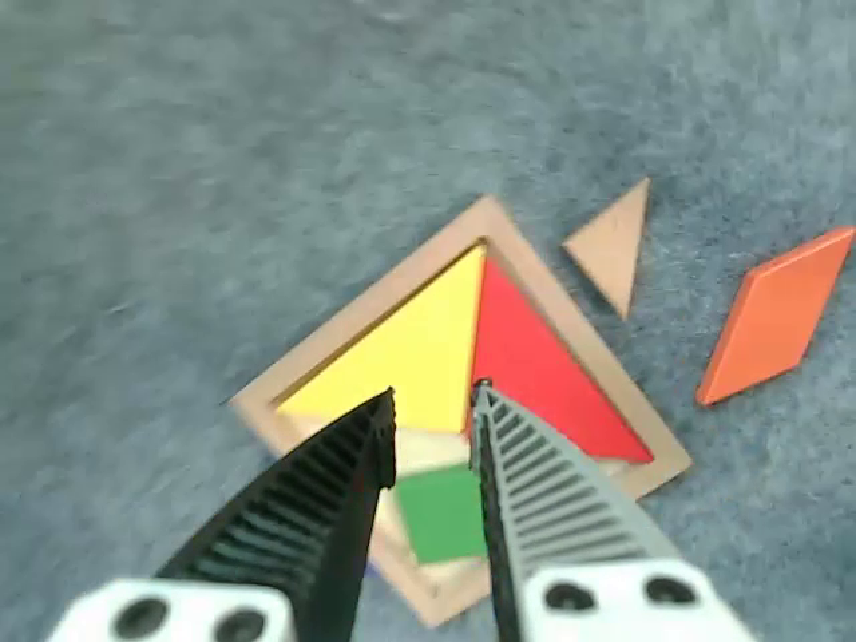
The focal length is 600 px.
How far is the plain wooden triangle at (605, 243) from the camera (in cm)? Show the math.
Actual size: about 2.3 cm
Endpoints: (569, 237), (638, 249)
Apparent size = sqrt((638 - 569)^2 + (249 - 237)^2) = 70 px
Distance = focal length * actual size / apparent size = 600 * 2.3 / 70 = 19.7 cm
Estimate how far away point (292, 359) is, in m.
0.217
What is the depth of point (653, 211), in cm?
20.3
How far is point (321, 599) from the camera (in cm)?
8.2
